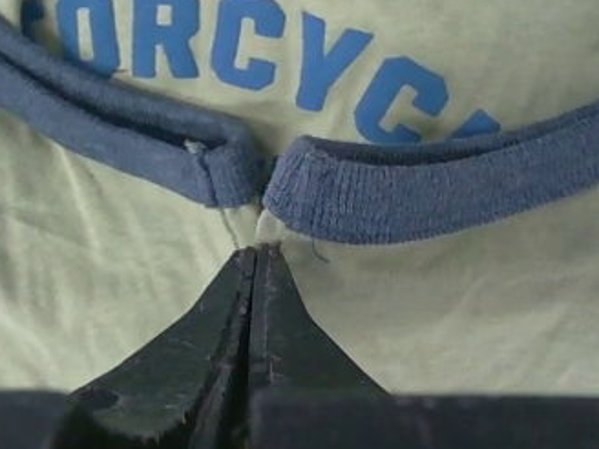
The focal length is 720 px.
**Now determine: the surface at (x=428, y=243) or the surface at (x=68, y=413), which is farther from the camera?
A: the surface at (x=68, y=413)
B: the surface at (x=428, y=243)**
B

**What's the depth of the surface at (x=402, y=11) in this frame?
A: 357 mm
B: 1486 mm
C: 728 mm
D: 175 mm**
D

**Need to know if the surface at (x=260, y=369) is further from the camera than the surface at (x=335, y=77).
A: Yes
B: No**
B

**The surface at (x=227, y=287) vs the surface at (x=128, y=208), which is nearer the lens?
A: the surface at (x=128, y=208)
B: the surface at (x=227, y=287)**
B

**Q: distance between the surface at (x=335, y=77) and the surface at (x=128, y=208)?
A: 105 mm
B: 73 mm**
B

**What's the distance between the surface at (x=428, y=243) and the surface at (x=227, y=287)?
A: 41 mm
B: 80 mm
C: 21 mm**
B

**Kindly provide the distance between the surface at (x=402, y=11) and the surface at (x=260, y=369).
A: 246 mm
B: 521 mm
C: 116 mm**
C

